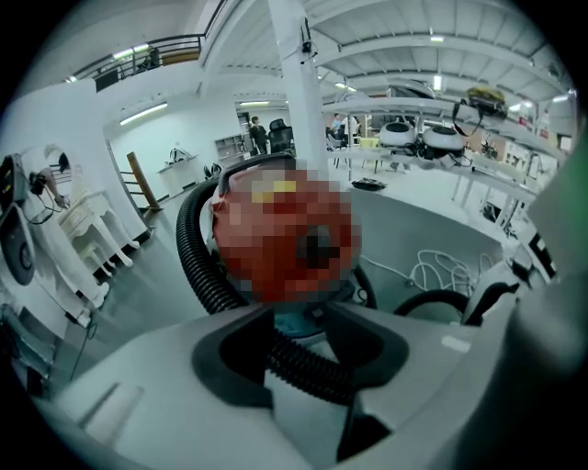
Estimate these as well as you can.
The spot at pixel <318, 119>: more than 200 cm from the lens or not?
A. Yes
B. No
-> B
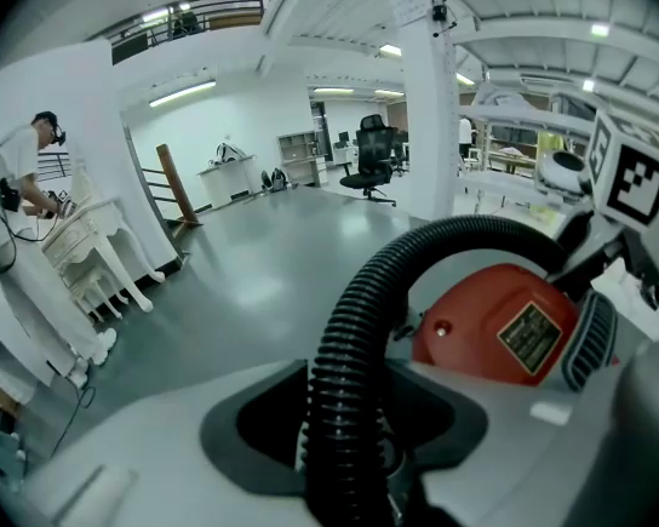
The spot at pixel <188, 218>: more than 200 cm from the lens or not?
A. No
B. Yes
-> B
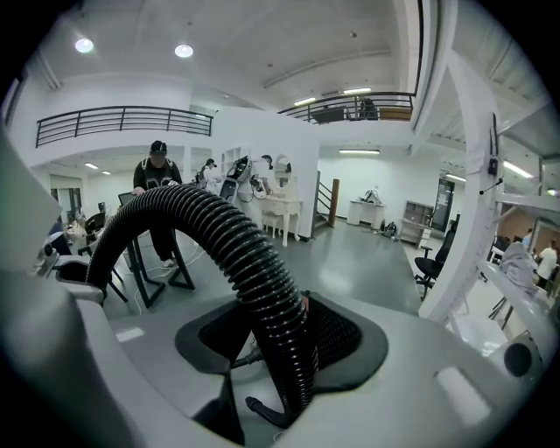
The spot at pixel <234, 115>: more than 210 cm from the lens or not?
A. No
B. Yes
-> B
